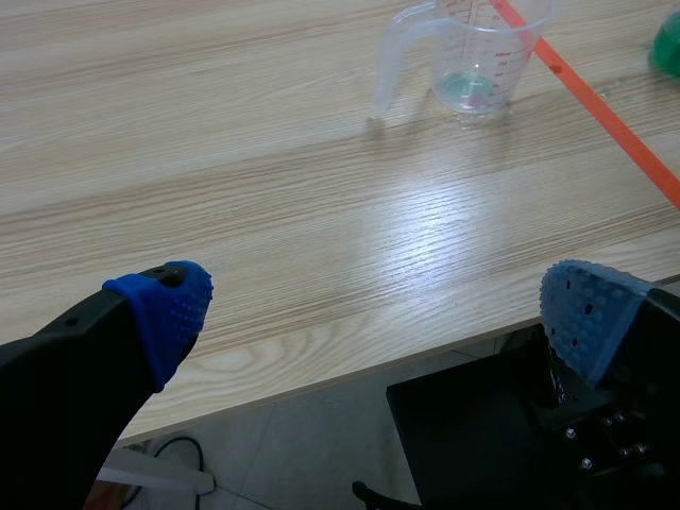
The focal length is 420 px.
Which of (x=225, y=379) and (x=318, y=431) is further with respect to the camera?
(x=318, y=431)

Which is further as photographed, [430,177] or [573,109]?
[573,109]

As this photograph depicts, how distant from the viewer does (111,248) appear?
31.1 cm

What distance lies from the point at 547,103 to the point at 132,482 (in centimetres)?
75.6

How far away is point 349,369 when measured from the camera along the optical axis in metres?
0.26

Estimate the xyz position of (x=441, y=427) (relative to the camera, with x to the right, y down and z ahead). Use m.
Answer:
(0.106, 0.178, 0.449)

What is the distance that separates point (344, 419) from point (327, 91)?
68.6cm

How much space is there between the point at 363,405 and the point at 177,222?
26.69 inches

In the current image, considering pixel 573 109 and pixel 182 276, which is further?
pixel 573 109

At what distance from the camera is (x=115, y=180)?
0.34 metres

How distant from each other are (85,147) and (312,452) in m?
0.70

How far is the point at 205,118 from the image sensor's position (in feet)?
1.24

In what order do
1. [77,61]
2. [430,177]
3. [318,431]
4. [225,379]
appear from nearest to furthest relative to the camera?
[225,379] < [430,177] < [77,61] < [318,431]

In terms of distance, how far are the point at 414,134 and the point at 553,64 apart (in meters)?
0.17

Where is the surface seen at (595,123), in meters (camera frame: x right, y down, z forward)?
(0.216, -0.120, 0.355)

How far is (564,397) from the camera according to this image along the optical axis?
439 mm

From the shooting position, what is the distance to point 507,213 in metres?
0.31

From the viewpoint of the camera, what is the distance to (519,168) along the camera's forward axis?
33.3 cm

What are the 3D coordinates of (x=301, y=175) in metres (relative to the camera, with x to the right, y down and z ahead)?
(-0.034, -0.071, 0.338)

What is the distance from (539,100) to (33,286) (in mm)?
438

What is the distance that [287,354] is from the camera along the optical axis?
0.26 m

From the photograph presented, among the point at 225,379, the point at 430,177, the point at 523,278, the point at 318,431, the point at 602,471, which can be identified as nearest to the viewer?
the point at 225,379

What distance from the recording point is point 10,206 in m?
0.34
